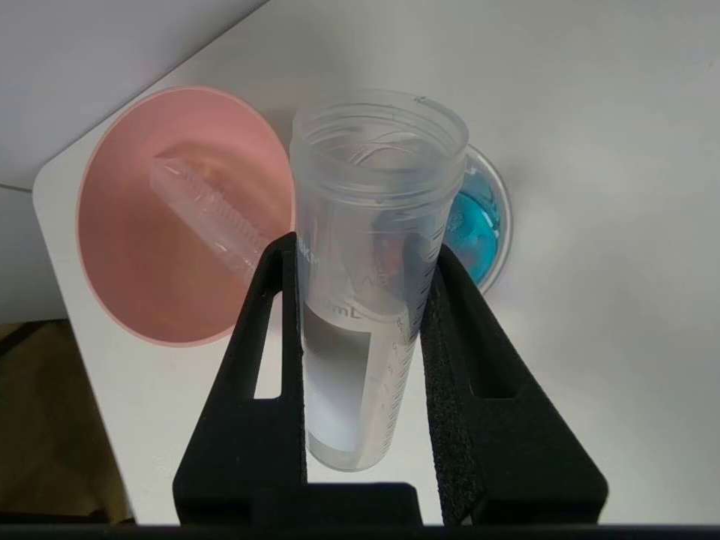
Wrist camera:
**Does point (197,79) or point (64,366) sit farther from the camera?**
point (64,366)

**Does point (32,432) or point (166,461) sit farther from the camera?**
point (32,432)

**Does point (175,157) or point (117,434) sit farther from the camera?**
point (117,434)

**Tell me the distance between the camera and point (625,202).**
27.9 cm

**Kindly provide the distance between point (166,461) and point (625,202).**
35.4 cm

